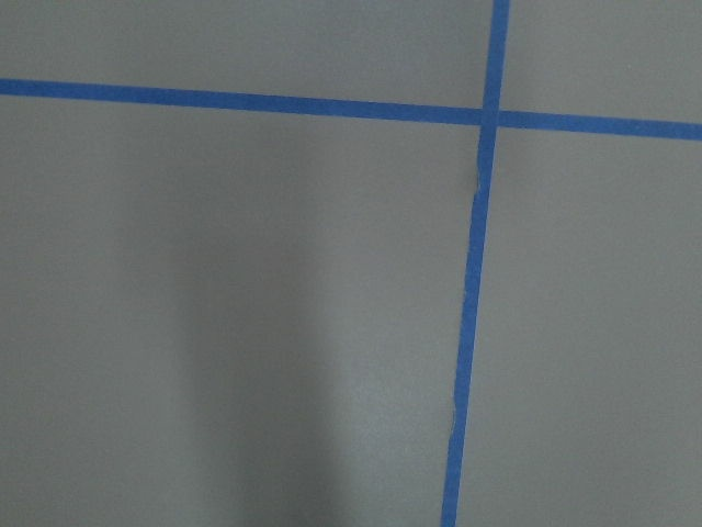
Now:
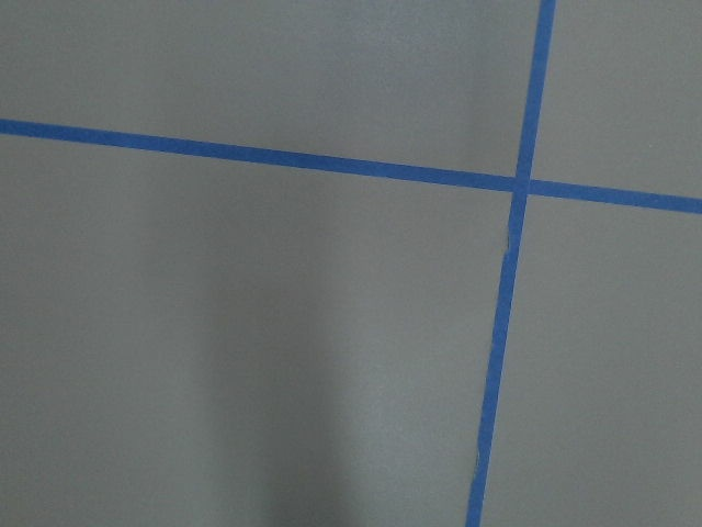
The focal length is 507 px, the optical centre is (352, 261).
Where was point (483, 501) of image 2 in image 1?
[462, 457]
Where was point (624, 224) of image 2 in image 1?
[602, 155]
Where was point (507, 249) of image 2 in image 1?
[477, 189]
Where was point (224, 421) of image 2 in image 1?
[185, 388]
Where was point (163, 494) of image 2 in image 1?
[127, 467]
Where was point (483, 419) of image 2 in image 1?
[458, 372]
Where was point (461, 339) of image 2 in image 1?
[431, 289]
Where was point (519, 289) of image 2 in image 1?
[491, 231]
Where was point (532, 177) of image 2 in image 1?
[501, 107]
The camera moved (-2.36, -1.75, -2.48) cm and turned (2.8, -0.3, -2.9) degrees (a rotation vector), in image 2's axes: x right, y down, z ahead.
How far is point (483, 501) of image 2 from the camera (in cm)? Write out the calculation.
Match in image 1: (462, 457)
Lens distortion: small
With the camera's turn undone = (462, 457) rotated by (-2.8, 0.3, 2.9) degrees = (456, 492)
Shift in x = 456 − 483 = -27 px
Pixels from centre = 456 − 352 = 104 px
Depth = (focal length × move right − pixels from centre × move ahead) / shift = (507 × (-2.36) − 104 × (-2.48)) / (-27) = (-1196.52 − (-257.92)) / (-27) = -938.6 / (-27) = 34.8 cm
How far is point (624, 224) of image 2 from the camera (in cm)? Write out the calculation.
Match in image 1: (602, 155)
Lens distortion: small
With the camera's turn undone = (602, 155) rotated by (-2.8, 0.3, 2.9) degrees = (608, 193)
Shift in y = 193 − 224 = -31 px
Pixels from centre = 193 − 261 = -68 px
Depth = (focal length × move down − pixels from centre × move ahead) / shift = (507 × (-1.75) − (-68) × (-2.48)) / (-31) = (-887.25 − 168.64) / (-31) = -1055.89 / (-31) = 34.1 cm
